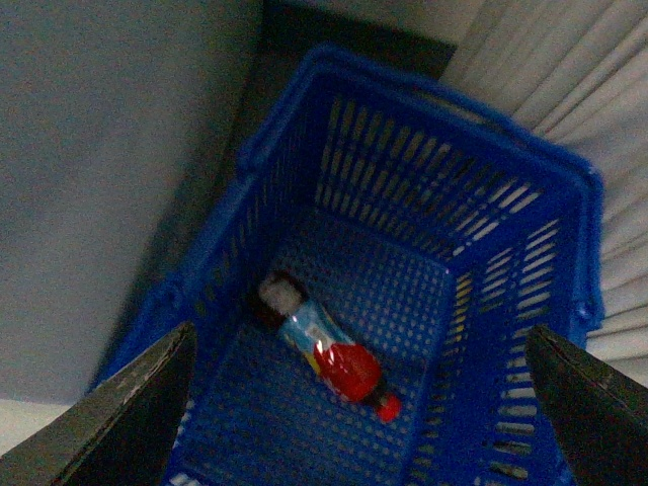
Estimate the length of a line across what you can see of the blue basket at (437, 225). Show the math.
Actual size ≈ 35.6 cm
Edges: (181, 265), (597, 265)
Size in pixels = 597 - 181 = 416 px
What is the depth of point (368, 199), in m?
0.57
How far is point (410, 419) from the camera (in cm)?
53.2
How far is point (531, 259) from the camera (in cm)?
44.8
